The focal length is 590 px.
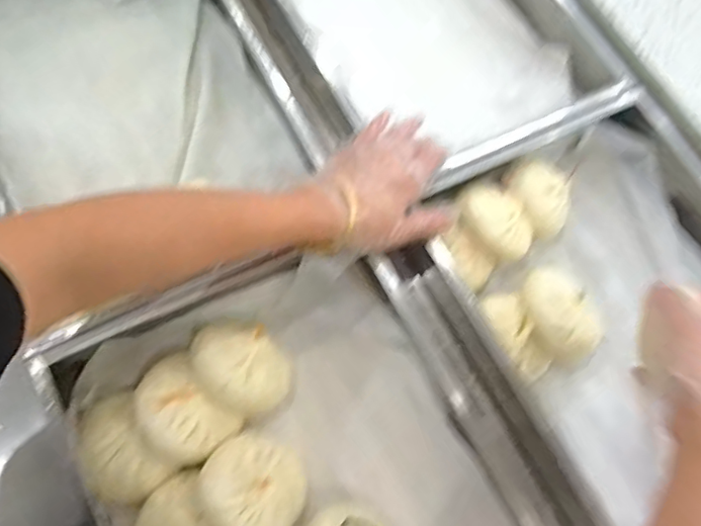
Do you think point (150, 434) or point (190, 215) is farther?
point (150, 434)

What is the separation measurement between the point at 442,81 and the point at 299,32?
0.175m

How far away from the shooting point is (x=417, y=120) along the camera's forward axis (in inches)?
22.89

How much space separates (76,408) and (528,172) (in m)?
0.468

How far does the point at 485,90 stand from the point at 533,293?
0.269 m

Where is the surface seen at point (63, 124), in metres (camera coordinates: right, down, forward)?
(-0.292, -0.141, 0.608)

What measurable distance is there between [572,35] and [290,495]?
598 millimetres

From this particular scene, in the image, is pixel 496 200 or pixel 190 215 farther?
pixel 496 200

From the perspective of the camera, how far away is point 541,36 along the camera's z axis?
0.708 metres

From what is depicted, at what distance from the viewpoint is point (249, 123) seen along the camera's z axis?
63.9 centimetres

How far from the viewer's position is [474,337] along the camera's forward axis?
55.2 cm

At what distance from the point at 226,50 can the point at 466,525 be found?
0.549 m

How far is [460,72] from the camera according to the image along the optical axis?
2.286 feet

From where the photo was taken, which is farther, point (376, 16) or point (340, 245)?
point (376, 16)

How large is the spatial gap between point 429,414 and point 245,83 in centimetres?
40.4

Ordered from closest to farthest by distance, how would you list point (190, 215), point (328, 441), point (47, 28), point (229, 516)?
point (190, 215) < point (229, 516) < point (328, 441) < point (47, 28)

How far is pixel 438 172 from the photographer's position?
558 mm

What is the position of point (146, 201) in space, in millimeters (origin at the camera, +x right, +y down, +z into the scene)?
(-127, -38, 372)

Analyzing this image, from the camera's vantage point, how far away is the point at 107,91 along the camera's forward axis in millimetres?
624

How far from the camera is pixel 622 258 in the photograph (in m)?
0.653

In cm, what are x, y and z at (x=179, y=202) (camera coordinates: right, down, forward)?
(-11.1, -3.9, 38.6)

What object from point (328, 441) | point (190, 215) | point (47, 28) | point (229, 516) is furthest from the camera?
point (47, 28)

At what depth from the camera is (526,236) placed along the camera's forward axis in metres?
0.577
